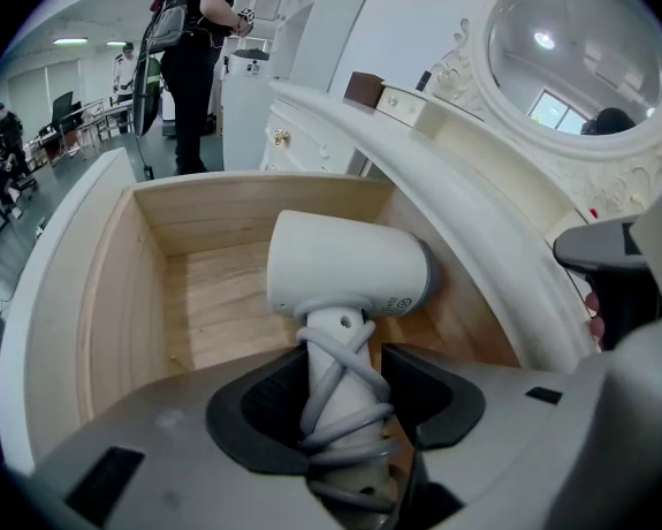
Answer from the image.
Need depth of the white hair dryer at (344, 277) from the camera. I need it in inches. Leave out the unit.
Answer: 3.7
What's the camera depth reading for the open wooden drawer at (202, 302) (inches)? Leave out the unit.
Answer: 4.9
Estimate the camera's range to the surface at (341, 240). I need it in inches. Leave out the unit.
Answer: 3.7
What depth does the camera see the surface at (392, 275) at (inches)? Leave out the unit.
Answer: 3.8
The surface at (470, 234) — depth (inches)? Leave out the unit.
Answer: 2.7
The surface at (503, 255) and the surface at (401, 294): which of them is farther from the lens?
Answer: surface at (401, 294)
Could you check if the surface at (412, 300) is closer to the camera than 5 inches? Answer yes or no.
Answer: Yes
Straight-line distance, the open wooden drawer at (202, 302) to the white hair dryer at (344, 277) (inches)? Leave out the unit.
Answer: 4.7
